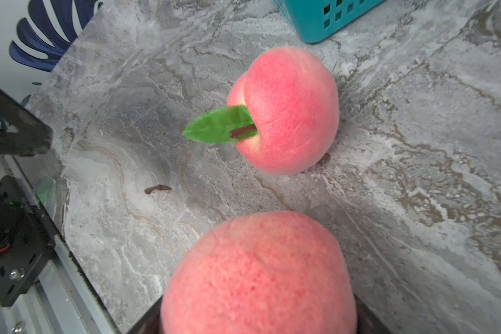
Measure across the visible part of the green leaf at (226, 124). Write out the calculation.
Actual span ~ 4.0 cm
Edge pixels: (184, 136), (251, 118)
Span in the image = sqrt((251 - 184)**2 + (136 - 118)**2) = 69 px
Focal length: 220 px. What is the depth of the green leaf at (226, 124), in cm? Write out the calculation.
Distance from the camera = focal length * actual span / span in the image = 220 * 4.0 / 69 = 12.8 cm
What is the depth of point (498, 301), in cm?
11.2
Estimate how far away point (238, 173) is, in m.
0.197
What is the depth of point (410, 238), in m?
0.135
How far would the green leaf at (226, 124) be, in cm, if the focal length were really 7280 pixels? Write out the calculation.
Distance from the camera = focal length * actual span / span in the image = 7280 * 4.0 / 69 = 422.0 cm
